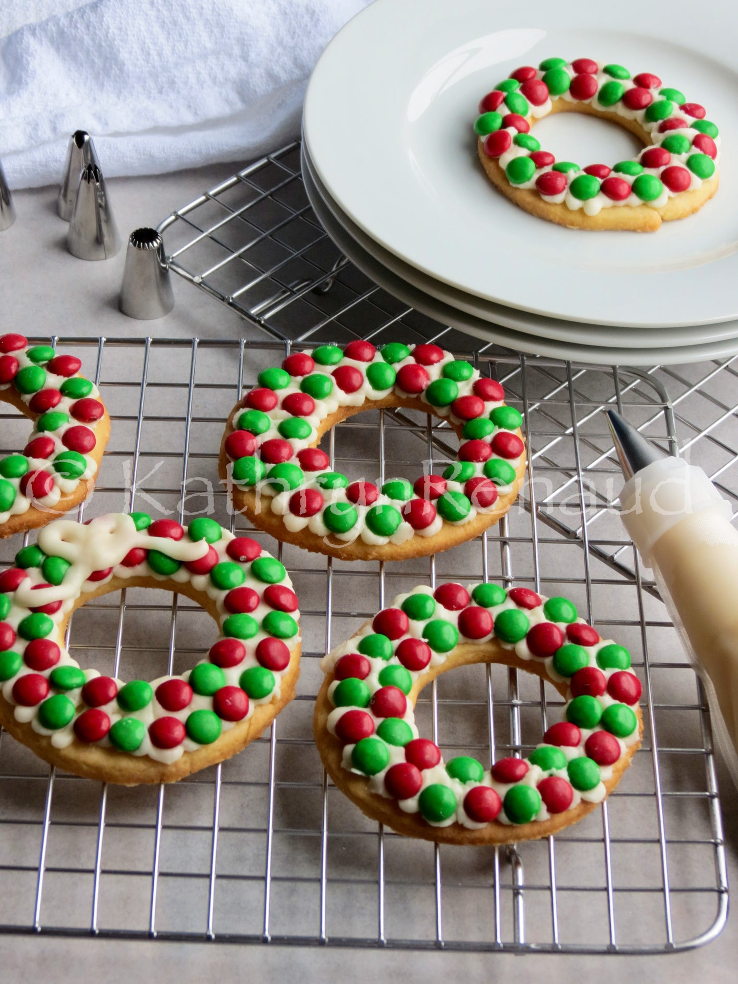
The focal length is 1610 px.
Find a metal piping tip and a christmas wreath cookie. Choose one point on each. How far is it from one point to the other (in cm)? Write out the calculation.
Metal piping tip: at (146, 278), depth ~ 54.3 cm
Christmas wreath cookie: at (462, 782), depth ~ 41.6 cm
Gap in the image plane ~ 17.7 cm
Depth gap = 54.3 - 41.6 = 12.7 cm
Straight-line distance = sqrt(gap in the image plane**2 + depth gap**2) = sqrt(17.7**2 + 12.7**2) = 21.8 cm
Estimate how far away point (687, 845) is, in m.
0.434
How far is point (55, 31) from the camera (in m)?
0.599
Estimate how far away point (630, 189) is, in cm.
52.0
